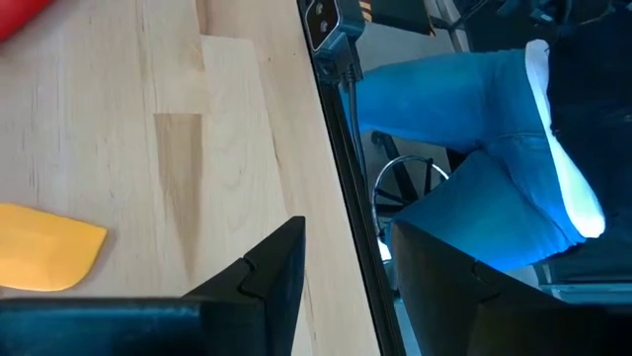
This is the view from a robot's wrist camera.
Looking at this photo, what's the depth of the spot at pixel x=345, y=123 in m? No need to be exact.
around 0.29 meters
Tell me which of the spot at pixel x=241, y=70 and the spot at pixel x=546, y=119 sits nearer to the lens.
the spot at pixel x=241, y=70
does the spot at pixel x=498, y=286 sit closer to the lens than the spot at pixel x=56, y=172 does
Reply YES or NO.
YES
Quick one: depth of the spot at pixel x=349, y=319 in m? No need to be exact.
around 0.24 meters
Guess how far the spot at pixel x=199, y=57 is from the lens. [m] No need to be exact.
around 0.25 meters
